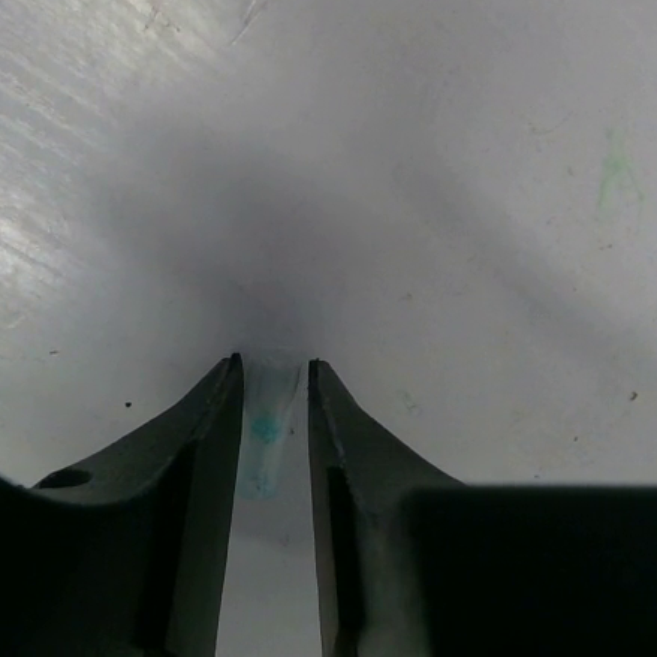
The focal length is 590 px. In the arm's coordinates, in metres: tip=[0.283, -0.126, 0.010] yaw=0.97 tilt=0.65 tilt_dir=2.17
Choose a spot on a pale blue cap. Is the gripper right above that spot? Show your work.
Pale blue cap: pixel (268, 421)
Going straight down, the gripper lands at: (270, 364)
Gap right in the picture ≈ -0.001 m
Gap up in the picture ≈ -0.016 m
Picture right, in the arm's axes = (cos(yaw), sin(yaw)) = (cos(0.97), sin(0.97)) = (0.565, 0.825)
Picture up, in the arm's axes = (-sin(yaw), cos(yaw)) = (-0.825, 0.565)
Move = gap right × picture right + gap up × picture up = -0.001 × (0.565, 0.825) + (-0.016) × (-0.825, 0.565) = (0.013, -0.010) m
Goal = tip + move = (0.283, -0.126) + (0.013, -0.010) = (0.296, -0.136) m
Distance to move = √(0.013² + (-0.010)²) = 0.016 m
Lined up (within 0.02 m)? 0.016 < 0.02, so yes
